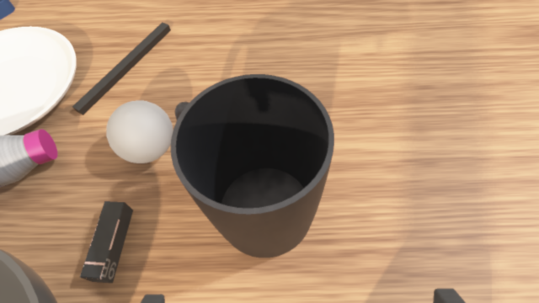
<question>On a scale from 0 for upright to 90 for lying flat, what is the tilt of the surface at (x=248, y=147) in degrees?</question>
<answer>4</answer>
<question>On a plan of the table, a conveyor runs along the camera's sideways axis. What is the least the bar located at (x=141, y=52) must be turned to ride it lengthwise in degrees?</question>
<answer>58</answer>
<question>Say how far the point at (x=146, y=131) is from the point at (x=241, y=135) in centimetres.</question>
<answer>8</answer>
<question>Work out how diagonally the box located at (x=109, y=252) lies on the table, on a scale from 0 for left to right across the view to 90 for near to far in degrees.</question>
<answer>86</answer>
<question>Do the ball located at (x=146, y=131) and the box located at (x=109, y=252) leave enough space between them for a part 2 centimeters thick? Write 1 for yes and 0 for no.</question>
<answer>1</answer>
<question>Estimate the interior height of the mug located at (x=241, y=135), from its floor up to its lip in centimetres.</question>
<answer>12</answer>
